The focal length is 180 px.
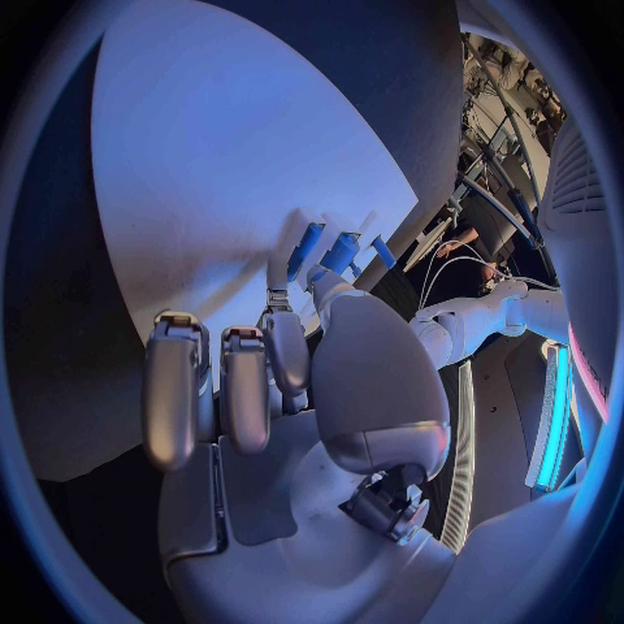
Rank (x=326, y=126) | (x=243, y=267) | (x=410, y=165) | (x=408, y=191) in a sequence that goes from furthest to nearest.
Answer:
(x=408, y=191) > (x=410, y=165) > (x=243, y=267) > (x=326, y=126)

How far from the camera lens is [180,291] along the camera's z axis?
94 millimetres

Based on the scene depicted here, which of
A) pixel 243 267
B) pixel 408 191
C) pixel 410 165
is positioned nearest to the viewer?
pixel 243 267

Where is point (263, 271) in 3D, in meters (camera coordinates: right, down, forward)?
(-0.036, -0.027, 0.142)

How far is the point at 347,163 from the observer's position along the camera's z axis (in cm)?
10.8

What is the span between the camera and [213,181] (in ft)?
0.21

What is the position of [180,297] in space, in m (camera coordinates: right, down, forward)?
(-0.083, -0.008, 0.097)

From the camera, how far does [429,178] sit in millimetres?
227

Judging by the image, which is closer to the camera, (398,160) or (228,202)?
(228,202)

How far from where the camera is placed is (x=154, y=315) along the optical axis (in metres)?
0.09

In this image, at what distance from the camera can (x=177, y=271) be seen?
0.08 metres

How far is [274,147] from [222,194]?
1.24 inches

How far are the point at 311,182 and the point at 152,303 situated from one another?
0.12m

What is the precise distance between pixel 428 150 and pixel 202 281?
0.28m

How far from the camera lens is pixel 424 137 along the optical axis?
13.1 centimetres

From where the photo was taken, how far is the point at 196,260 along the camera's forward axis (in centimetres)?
8.9

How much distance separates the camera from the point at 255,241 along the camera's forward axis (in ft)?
0.37

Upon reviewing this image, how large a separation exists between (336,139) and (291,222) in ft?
0.18

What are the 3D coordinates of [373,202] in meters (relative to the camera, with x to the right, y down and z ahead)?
(0.074, -0.097, 0.172)

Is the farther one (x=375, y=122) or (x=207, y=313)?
(x=207, y=313)

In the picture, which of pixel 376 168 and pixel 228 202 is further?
pixel 376 168

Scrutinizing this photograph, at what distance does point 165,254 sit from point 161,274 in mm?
12
